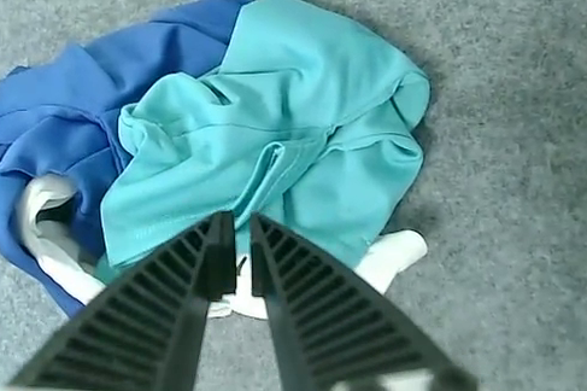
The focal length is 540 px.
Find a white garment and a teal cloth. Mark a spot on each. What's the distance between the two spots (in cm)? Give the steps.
White garment: at (393, 252), depth: about 27.1 cm
Teal cloth: at (291, 133), depth: about 28.6 cm
Offset in the image plane: about 7.8 cm
Depth offset = 28.6 - 27.1 = 1.5 cm
Total distance = sqrt(offset in the image plane^2 + depth offset^2) = sqrt(7.8^2 + 1.5^2) = 7.9 cm
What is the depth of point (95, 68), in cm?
30.9
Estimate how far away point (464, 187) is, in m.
0.307
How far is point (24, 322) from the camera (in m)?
0.376
